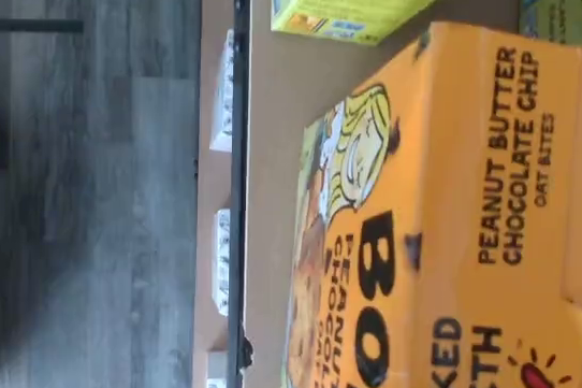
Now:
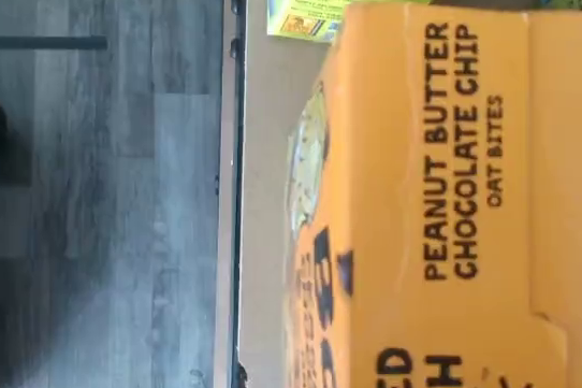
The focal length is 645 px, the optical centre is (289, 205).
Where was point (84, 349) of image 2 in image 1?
[63, 331]
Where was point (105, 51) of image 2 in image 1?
[82, 34]
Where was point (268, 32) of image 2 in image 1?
[272, 28]
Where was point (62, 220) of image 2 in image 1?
[40, 204]
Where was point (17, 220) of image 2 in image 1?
out of view
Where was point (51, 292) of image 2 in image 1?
[29, 275]
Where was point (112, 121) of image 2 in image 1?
[89, 105]
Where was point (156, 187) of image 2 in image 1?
[134, 171]
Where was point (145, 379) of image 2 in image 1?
[124, 360]
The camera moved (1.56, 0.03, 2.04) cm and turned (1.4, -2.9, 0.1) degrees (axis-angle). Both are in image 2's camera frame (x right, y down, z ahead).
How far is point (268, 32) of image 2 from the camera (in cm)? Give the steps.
Match in image 1: (272, 28)
Lens distortion: small
With the camera's turn undone = (272, 28) rotated by (-1.4, 2.9, -0.1) degrees = (304, 45)
Shift in x = 304 - 268 = 36 px
Pixels from centre = 304 - 289 = 15 px
Depth = (focal length × move right - pixels from centre × move ahead) / shift = (645 × 1.56 - 15 × 2.04) / 36 = (1006.2 - 30.6) / 36 = 975.6 / 36 = 27.1 cm
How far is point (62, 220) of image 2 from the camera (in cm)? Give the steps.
Match in image 1: (40, 204)
Lens distortion: small
With the camera's turn undone = (40, 204) rotated by (-1.4, 2.9, -0.1) degrees = (77, 220)
Shift in x = 77 - 62 = 15 px
Pixels from centre = 77 - 289 = -212 px
Depth = (focal length × move right - pixels from centre × move ahead) / shift = (645 × 1.56 - (-212) × 2.04) / 15 = (1006.2 - (-432.48)) / 15 = 1438.68 / 15 = 95.9 cm
